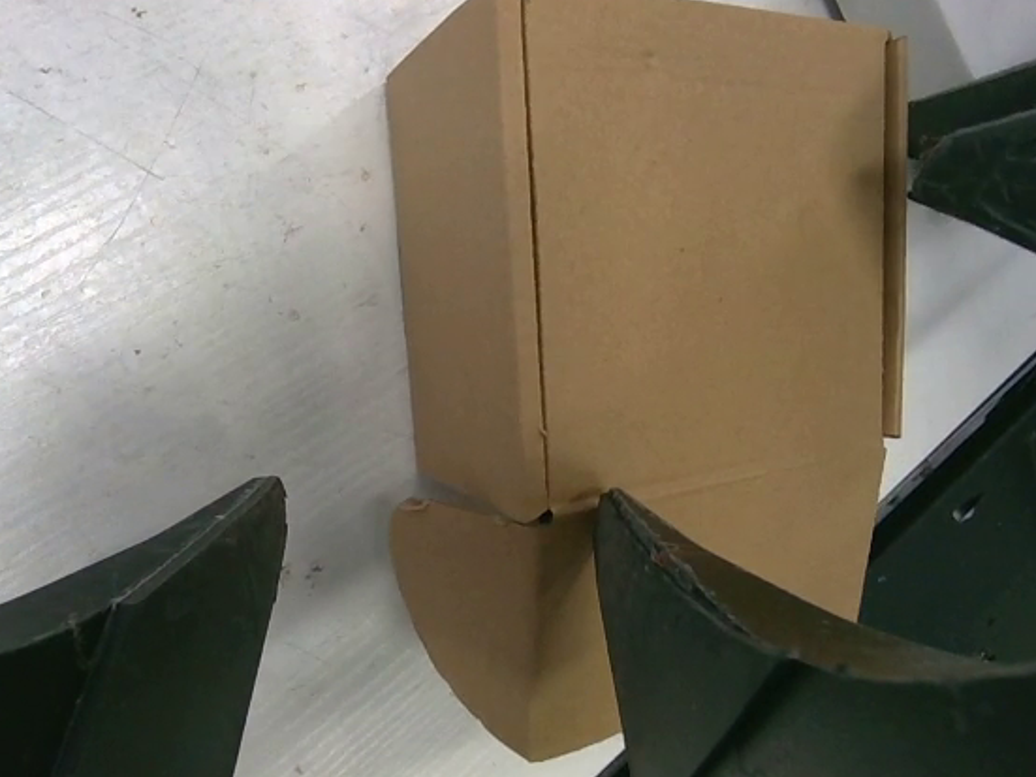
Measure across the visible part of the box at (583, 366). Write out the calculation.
True size ≈ 12.4 cm
Opposite edges: (410, 366), (899, 366)
Size in the image = 899 - 410 = 489 px
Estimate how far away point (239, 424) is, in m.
0.178
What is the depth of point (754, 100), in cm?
15.9
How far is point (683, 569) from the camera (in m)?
0.098
